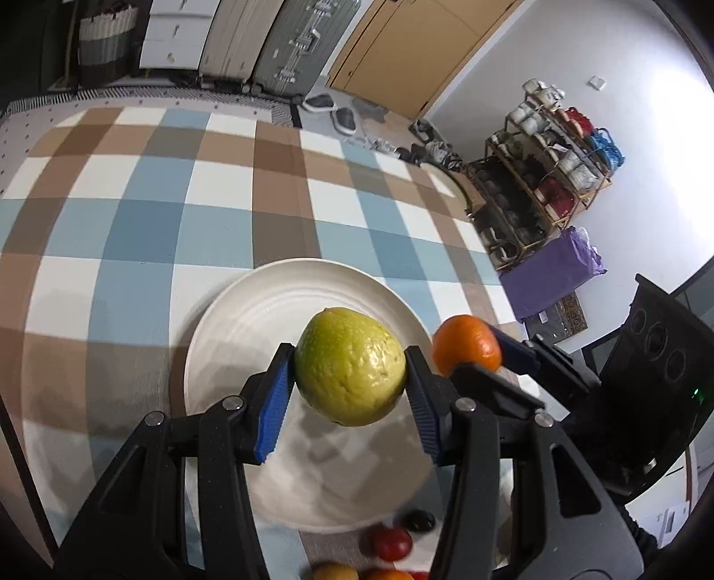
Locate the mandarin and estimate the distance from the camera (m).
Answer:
[467,344], 0.151 m

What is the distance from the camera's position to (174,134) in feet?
0.81

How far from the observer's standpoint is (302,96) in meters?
1.33

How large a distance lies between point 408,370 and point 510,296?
1583 mm

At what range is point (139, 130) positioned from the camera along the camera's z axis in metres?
0.22

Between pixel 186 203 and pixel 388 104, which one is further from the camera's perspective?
pixel 388 104

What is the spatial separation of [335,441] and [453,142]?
2.48 meters

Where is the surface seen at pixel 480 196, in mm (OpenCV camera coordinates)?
(802, -512, 1487)

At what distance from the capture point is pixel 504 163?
135.7 centimetres

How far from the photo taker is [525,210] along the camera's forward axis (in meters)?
1.36

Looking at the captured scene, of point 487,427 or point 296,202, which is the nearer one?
point 487,427

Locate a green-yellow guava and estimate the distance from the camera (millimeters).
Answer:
(350, 373), 98 millimeters

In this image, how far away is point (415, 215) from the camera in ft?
1.27

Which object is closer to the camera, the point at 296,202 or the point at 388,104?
the point at 296,202

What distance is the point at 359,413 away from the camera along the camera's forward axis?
3.87 inches

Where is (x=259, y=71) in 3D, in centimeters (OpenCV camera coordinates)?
(-48.7, -113.8, 111.4)

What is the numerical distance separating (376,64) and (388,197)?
209.7 cm

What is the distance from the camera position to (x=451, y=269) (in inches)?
14.33

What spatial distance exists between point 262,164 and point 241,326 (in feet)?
0.67

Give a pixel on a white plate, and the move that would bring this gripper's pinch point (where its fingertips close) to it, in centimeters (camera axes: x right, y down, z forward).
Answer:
(250, 312), offset (-6.8, -1.2, 5.1)
